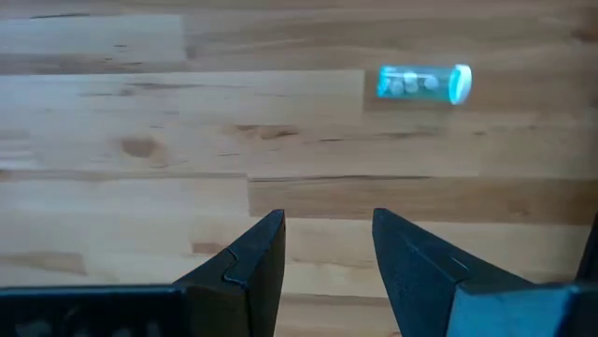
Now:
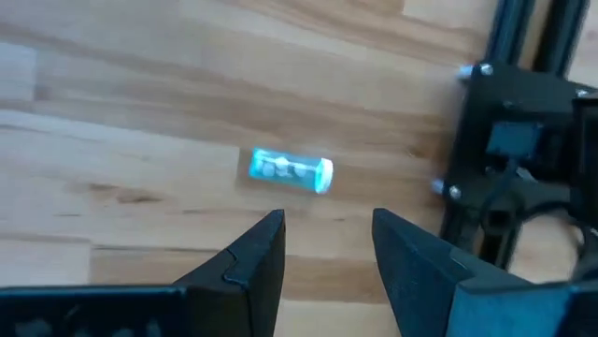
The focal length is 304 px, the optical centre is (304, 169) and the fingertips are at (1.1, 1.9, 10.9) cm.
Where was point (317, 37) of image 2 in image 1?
out of view
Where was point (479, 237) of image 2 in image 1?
out of view
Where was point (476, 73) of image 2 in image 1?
out of view
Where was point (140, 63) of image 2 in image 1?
[264, 4]
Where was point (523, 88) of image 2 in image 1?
out of view
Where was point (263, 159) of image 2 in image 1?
[390, 77]
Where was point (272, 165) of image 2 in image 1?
[400, 82]
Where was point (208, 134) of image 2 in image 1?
[333, 61]
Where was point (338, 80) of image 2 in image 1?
out of view
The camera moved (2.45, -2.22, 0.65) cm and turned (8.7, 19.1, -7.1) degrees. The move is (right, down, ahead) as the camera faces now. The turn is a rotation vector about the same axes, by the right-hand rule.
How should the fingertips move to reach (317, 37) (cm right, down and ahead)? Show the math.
Match in image 1: out of view, so can't triangulate
Estimated depth ≈ 24.2 cm
Right of the camera = (x - centre x) · depth / focal length = (317 - 304) · 24.2 / 304 = 1.0 cm
Down from the camera = (y - centre y) · depth / focal length = (37 - 169) · 24.2 / 304 = -10.5 cm
Offset = (right, down, depth) - fingertips = (1.0, -10.5, 24.2) - (1.1, 1.9, 10.9) = (-0.1, -12.4, 13.3) cm
Is that point where the fingertips would close? no
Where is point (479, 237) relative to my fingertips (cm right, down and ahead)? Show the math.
Match in image 1: out of view, so can't triangulate
Estimated depth ≈ 29.5 cm
Right of the camera ≈ 17.1 cm
Down from the camera ≈ 6.7 cm
Offset = (right, down, depth) - fingertips = (17.1, 6.7, 29.5) - (1.1, 1.9, 10.9) = (16.0, 4.8, 18.6) cm
Is that point where the fingertips would close? no
